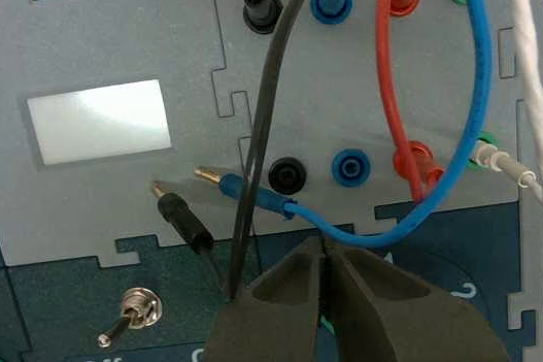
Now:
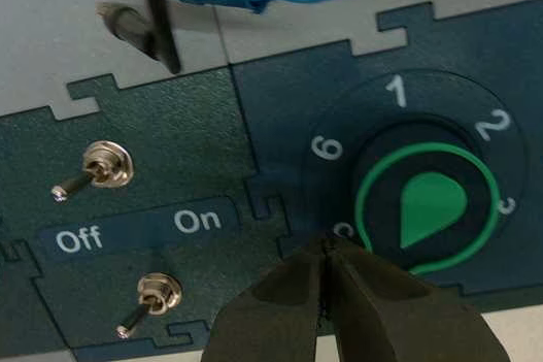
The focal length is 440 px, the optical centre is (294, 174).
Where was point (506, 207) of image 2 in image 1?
hidden
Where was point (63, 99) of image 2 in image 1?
[110, 251]
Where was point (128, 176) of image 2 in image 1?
[156, 318]
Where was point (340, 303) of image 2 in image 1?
on the gripper
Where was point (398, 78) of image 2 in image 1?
[389, 255]
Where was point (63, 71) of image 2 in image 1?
[114, 230]
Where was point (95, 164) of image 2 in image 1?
[131, 310]
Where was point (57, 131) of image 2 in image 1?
[99, 276]
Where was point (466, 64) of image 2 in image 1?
[442, 247]
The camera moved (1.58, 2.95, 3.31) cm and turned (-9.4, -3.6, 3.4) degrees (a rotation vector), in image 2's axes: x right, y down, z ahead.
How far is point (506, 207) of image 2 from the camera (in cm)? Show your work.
In image 1: hidden, so can't triangulate
Depth ~ 14.6 cm
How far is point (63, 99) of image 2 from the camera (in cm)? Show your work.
In image 1: (110, 251)
Lens distortion: small
Corrected for the turn = (110, 251) rotated by (9.4, 3.6, -3.4) degrees = (147, 187)
Disparity in y = 187 - 99 = 88 px
Pixels from centre = 187 - 174 = 13 px
Depth = (focal length * move down - pixels from centre * move ahead) / disparity = (440 * 2.95 - 13 * 3.31) / 88 = (1298 - 43.03) / 88 = 1254.97 / 88 = 14.3 cm
